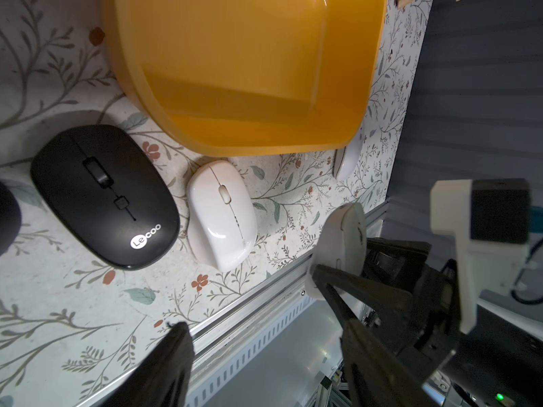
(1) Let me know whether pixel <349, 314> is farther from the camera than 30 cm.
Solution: No.
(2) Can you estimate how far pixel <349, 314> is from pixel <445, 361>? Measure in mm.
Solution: They're about 59 mm apart.
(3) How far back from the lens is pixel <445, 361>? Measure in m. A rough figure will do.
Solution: Roughly 0.14 m from the viewpoint.
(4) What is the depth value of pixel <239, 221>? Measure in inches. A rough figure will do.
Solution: The depth is 8 in.
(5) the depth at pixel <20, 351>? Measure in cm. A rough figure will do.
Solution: Approximately 14 cm.
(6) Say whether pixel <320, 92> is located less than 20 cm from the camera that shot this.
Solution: No.
